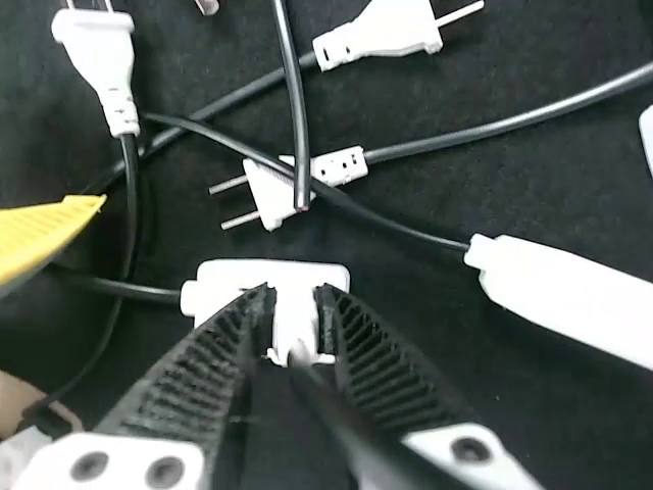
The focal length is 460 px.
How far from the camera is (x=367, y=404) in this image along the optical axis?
88 mm

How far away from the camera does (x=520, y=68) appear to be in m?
0.148

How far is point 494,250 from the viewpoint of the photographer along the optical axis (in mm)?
136

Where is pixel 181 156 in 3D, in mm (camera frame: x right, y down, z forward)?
(-51, -29, 168)

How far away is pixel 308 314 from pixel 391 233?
48 millimetres

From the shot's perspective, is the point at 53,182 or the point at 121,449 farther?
the point at 53,182

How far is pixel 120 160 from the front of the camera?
16.9cm

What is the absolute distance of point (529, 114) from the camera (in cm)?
14.5

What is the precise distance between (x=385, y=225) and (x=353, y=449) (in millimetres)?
87

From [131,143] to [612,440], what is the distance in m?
0.188

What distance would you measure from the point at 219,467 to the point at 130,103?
0.412 ft

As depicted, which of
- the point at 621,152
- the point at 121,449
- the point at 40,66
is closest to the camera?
the point at 121,449

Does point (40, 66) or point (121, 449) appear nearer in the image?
point (121, 449)

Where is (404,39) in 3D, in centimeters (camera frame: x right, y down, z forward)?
(2.6, -6.2, 14.4)

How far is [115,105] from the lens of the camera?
15.6 cm

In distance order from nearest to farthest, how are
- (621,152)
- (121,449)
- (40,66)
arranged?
(121,449) < (621,152) < (40,66)

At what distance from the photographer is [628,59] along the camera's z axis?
14.3 centimetres

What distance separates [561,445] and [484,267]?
68mm

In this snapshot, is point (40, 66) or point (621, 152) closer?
point (621, 152)

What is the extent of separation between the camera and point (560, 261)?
0.416 feet

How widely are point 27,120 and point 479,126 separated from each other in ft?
0.545

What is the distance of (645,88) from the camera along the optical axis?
143 mm

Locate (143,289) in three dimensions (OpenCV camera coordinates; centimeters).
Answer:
(-6.4, 1.9, 16.7)
